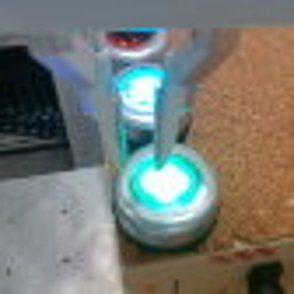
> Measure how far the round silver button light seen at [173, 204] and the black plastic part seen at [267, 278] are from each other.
It comes to 12.4 cm.
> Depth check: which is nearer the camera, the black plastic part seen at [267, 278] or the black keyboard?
The black plastic part is the nearer one.
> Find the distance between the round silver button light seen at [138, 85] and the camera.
The camera is 27.3 cm from the round silver button light seen at [138, 85].
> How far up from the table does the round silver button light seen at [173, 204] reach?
Its top is 4.1 cm up.
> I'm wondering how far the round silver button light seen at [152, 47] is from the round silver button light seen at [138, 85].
Approximately 5.7 cm.
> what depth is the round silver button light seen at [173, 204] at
That's 21.9 cm.
